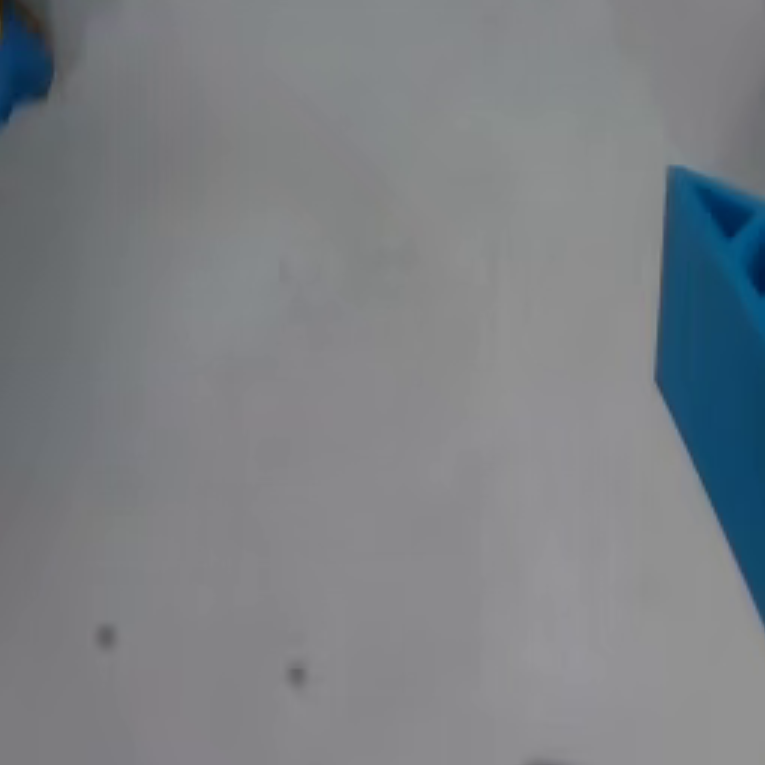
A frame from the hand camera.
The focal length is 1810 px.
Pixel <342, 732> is 0.0 centimetres above the table.
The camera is 27.7 centimetres above the table.
